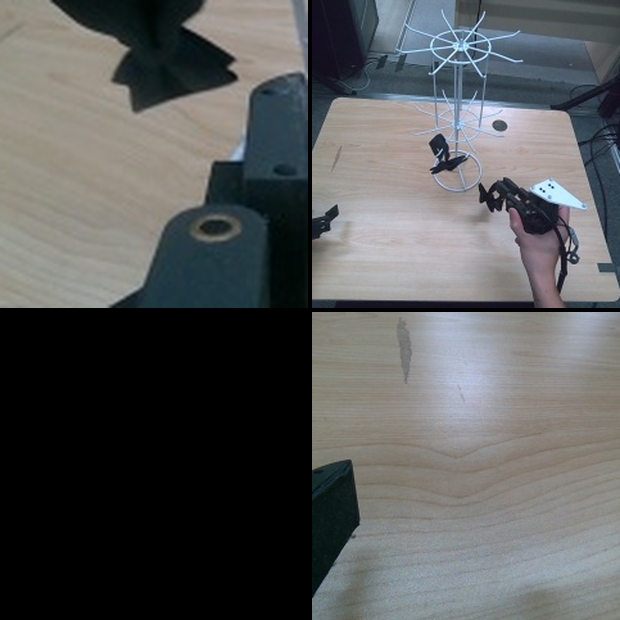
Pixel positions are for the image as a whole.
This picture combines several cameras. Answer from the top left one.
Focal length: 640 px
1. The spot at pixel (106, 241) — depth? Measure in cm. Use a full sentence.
The spot at pixel (106, 241) lies at roughly 34.7 cm from the camera.
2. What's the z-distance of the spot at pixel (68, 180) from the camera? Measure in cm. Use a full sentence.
Looking through the camera, the spot at pixel (68, 180) is about 39.4 cm away.
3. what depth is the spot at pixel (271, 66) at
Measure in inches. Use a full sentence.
The estimated depth of the spot at pixel (271, 66) from the camera is 16.4 in.
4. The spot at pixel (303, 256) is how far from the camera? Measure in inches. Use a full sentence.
Seen from the camera, the spot at pixel (303, 256) lies at a depth of 3.1 in.
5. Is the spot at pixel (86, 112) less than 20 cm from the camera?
No
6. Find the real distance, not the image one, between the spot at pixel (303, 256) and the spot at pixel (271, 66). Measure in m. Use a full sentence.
A straight line from the spot at pixel (303, 256) to the spot at pixel (271, 66) would be 0.351 m long.
